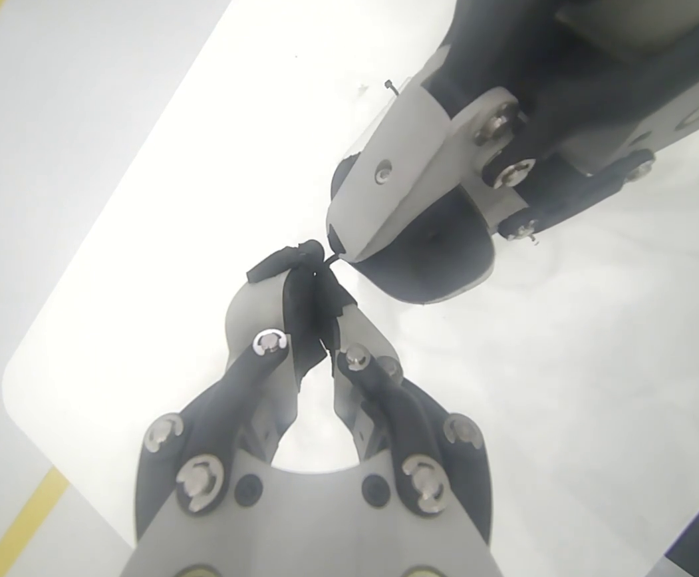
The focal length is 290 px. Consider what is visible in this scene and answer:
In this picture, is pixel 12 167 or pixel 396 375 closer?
pixel 396 375

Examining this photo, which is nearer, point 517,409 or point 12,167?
point 517,409

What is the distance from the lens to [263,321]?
0.105 metres

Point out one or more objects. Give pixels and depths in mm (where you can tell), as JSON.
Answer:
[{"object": "table", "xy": [161, 209], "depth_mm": 304}, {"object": "zip tie", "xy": [329, 260]}]

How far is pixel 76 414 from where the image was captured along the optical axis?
308 mm

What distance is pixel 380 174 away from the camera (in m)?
0.075

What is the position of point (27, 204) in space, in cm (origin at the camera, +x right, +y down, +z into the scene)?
(-44.8, -11.7, 36.1)

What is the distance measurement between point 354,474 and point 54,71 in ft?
2.080

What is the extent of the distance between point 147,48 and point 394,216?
0.494 m

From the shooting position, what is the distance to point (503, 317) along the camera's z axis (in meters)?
0.274

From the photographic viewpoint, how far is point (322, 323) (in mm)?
121

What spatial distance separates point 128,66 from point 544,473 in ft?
2.110

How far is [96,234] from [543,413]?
484mm

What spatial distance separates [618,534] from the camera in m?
0.264

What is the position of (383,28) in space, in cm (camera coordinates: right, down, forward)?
(3.1, -25.5, 28.8)

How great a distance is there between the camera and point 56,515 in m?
0.344

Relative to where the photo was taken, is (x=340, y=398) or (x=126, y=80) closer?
(x=340, y=398)

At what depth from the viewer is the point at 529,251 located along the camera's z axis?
0.274 metres
